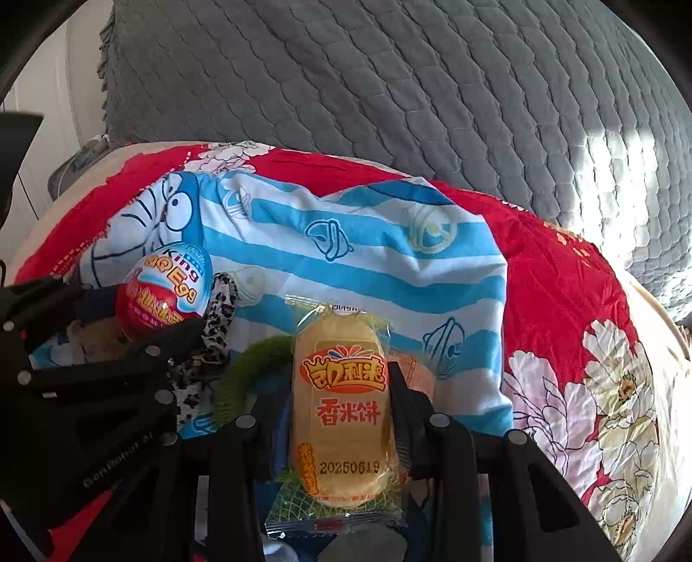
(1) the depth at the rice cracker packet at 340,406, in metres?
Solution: 0.089 m.
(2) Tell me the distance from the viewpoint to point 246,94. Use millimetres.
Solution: 309 mm.
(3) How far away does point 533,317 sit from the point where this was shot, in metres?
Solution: 0.174 m.
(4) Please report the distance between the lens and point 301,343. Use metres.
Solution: 0.109 m.
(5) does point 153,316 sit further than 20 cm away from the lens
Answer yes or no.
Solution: No.
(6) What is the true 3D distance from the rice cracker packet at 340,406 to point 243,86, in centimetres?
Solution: 46.3 cm.
